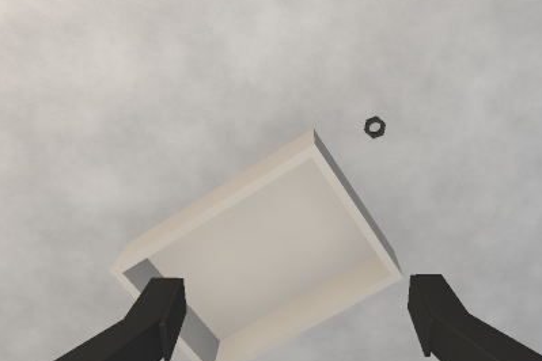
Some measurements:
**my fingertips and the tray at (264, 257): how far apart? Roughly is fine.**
around 218 millimetres

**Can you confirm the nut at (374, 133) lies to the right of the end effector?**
yes

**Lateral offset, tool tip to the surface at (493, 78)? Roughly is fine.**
right: 132 millimetres

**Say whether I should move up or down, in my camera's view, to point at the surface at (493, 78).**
up

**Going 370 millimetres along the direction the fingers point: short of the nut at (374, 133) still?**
no

